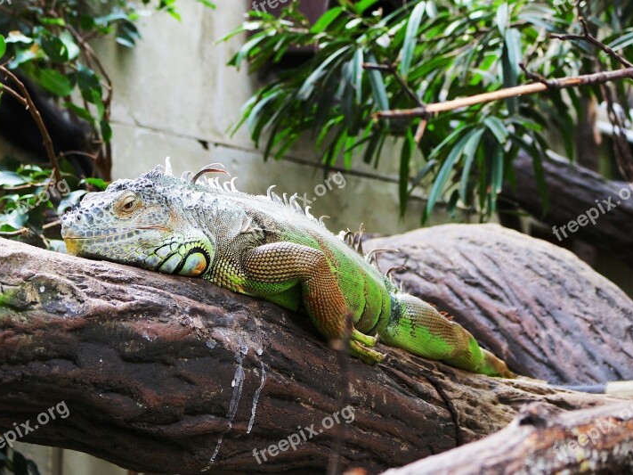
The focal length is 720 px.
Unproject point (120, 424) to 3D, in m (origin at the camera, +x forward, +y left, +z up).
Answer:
(2.73, 0.74, -0.71)

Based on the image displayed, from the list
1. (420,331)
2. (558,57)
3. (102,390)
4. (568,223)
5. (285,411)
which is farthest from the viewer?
(568,223)

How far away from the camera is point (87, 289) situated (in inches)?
105

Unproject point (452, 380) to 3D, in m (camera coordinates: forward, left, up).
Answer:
(4.02, -0.76, -0.79)

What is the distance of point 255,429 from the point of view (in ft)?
10.0

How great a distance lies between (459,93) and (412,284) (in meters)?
2.15

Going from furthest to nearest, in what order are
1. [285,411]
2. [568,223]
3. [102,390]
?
[568,223] → [285,411] → [102,390]

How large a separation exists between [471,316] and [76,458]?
3489 millimetres

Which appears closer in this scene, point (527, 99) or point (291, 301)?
point (291, 301)

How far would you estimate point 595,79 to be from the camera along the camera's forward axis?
3.62 metres

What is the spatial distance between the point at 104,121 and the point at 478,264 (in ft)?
10.4

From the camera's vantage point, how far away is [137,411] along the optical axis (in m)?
2.68

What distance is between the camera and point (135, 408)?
2.67 meters

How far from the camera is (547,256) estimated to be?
626 cm

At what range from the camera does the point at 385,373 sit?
3.61 m

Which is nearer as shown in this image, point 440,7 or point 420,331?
point 420,331

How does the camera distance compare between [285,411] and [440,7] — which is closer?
[285,411]

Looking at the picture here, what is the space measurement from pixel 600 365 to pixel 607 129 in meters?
7.45

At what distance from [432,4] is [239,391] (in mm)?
4856

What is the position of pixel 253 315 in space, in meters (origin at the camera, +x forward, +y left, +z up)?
(3.14, 0.28, -0.34)

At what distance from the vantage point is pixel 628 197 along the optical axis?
875 centimetres

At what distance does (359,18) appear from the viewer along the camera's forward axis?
6.86 metres

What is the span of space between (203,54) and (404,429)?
18.1 ft
